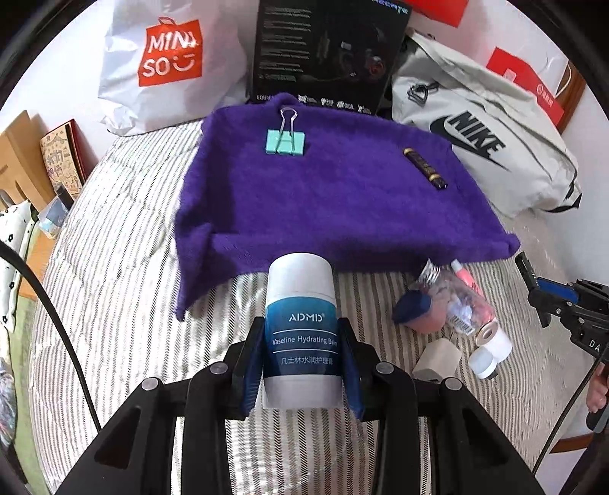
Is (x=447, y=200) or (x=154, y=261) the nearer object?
(x=154, y=261)

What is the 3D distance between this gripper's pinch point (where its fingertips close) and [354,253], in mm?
66

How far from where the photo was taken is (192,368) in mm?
137

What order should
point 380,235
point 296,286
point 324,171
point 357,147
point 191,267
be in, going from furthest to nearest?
point 357,147 → point 324,171 → point 380,235 → point 191,267 → point 296,286

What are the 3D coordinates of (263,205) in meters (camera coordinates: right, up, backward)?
(-0.034, 0.052, -0.204)

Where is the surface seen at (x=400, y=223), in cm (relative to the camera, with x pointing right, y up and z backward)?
(10.0, 4.1, -21.7)

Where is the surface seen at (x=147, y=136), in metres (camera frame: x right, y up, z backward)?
(-0.230, 0.191, -0.255)

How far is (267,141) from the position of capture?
23.6cm

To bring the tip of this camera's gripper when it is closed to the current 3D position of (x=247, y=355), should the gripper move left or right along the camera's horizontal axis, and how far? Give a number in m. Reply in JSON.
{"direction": "left", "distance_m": 0.020}

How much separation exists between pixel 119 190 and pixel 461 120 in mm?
477

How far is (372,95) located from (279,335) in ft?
1.27

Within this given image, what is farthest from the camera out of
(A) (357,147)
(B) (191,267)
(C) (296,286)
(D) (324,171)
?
(A) (357,147)

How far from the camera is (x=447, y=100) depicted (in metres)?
0.24

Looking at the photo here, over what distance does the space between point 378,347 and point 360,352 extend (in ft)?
0.29

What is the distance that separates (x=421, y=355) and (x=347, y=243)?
107 millimetres

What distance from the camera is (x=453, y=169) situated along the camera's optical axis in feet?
0.86

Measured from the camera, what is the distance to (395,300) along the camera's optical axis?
18.1 cm

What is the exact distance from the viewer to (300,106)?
255 mm

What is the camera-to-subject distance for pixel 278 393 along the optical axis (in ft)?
0.28

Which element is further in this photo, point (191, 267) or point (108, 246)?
point (108, 246)

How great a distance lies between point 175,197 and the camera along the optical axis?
8.10 inches

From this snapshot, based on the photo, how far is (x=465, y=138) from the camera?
252mm

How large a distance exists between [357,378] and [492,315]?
0.19m

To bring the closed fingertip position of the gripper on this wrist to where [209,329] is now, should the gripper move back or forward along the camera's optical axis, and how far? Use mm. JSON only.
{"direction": "forward", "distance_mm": 22}

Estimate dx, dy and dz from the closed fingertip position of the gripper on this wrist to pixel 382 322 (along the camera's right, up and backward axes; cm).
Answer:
(6.4, -1.1, -4.1)

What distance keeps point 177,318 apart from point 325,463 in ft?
0.46

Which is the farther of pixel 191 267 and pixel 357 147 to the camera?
pixel 357 147
